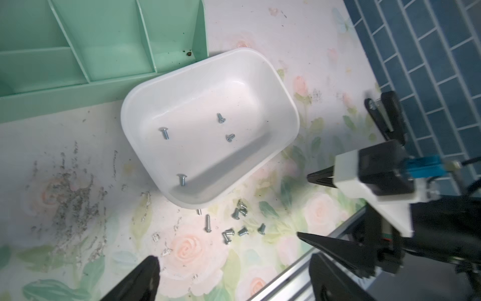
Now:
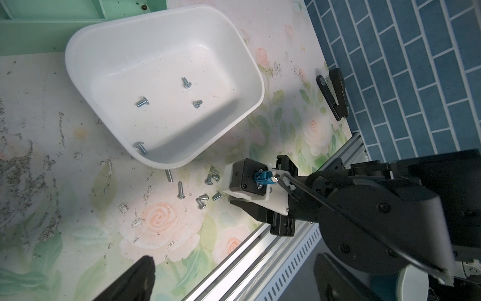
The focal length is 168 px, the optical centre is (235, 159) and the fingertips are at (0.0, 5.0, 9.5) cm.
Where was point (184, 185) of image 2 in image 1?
[211, 219]
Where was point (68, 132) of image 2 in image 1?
[119, 167]
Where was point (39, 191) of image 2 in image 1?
[93, 217]
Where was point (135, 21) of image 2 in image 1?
[179, 73]
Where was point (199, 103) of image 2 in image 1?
[231, 137]
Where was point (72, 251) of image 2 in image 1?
[111, 273]
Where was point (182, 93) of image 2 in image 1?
[216, 128]
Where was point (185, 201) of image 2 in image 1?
[211, 234]
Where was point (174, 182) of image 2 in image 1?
[203, 215]
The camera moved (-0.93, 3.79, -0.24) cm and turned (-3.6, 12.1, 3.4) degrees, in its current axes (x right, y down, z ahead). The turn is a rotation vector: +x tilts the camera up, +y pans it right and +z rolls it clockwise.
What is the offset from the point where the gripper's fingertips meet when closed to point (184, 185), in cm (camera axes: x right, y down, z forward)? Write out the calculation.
In image 1: (211, 219)
Lens distortion: small, but non-square pixels can throw off triangulation
Estimated depth ≈ 26.4 cm
Right of the camera ≈ -8.0 cm
Down from the camera ≈ 3.9 cm
Offset = (right, down, depth) - fingertips = (-8.0, 3.9, 26.4) - (0.0, 5.0, 9.5) = (-8.0, -1.1, 16.9) cm
Would closing now pinch that exact spot? no
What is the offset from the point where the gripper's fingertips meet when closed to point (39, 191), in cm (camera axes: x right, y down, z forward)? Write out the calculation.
In image 1: (93, 217)
Lens distortion: small
Without the rotation = (93, 217) rotated by (3.6, -12.1, -3.4) degrees = (27, 229)
Shift in y = 229 - 191 = 38 px
Pixels from centre = 229 - 159 = 70 px
Depth = (focal length * move down - pixels from centre * move ahead) / shift = (168 * 3.79 - 70 * (-0.24)) / 38 = (636.72 - (-16.8)) / 38 = 653.52 / 38 = 17.2 cm
Right of the camera ≈ -20.1 cm
Down from the camera ≈ 3.0 cm
Offset = (right, down, depth) - fingertips = (-20.1, 3.0, 17.2) - (0.0, 5.0, 9.5) = (-20.1, -2.0, 7.7) cm
Would closing now pinch that exact spot? no
